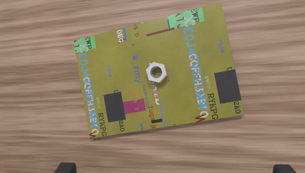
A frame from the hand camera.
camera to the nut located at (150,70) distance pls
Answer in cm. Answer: 29
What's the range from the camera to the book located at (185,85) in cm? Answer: 30
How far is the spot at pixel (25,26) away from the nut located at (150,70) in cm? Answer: 24
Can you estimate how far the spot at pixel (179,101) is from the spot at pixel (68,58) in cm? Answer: 19
